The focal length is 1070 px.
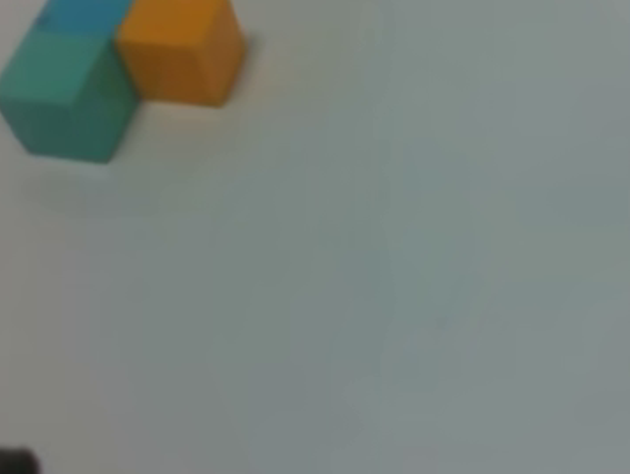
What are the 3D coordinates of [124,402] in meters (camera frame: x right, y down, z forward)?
(-0.069, 0.060, 0.403)

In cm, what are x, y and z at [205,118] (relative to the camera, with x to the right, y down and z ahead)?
(-4.8, -5.2, 48.0)

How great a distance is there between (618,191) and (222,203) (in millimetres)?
163

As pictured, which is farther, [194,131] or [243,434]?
[194,131]

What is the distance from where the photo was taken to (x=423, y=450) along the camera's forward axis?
37.3 cm

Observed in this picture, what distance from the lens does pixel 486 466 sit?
36.6 centimetres

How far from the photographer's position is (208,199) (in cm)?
45.3

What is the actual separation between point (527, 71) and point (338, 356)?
16.0 cm

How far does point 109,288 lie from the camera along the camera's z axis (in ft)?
1.426

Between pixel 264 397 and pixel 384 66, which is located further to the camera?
pixel 384 66

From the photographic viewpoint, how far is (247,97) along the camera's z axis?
0.484 meters

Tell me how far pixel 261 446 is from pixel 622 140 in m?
0.194

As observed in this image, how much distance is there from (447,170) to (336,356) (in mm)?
97

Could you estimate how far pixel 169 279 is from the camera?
1.419 ft

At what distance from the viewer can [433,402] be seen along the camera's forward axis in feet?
1.255

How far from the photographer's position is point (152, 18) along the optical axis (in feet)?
1.524

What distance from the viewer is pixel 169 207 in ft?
1.490

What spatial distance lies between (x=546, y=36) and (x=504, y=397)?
0.182 m

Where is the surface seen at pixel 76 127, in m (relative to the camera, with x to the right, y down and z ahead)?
(-0.098, -0.045, 0.456)

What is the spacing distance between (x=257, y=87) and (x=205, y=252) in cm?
9.1

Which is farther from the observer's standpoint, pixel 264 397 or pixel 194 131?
pixel 194 131
